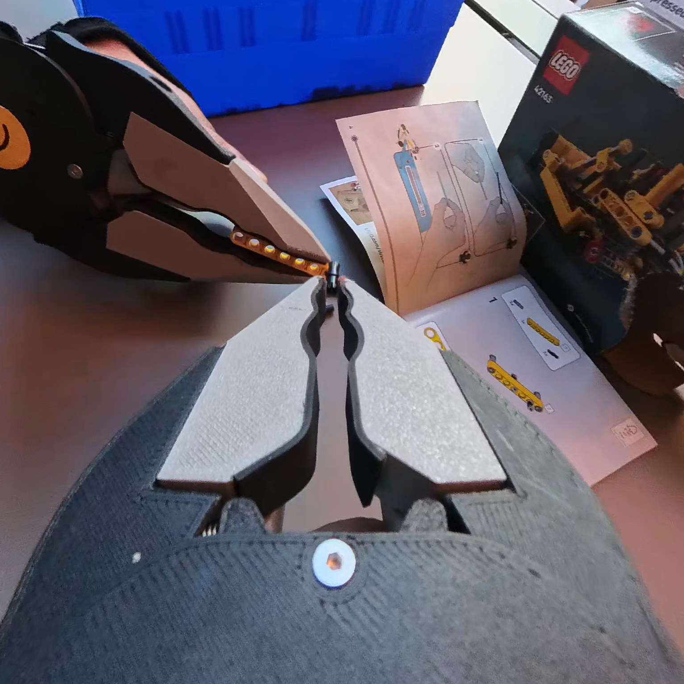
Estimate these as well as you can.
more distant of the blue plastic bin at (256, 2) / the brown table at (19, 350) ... the blue plastic bin
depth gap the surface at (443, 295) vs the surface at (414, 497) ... 15.5 cm
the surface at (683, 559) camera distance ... 18.2 cm
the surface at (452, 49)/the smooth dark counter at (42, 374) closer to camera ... the smooth dark counter at (42, 374)
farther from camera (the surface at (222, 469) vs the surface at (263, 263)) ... the surface at (263, 263)
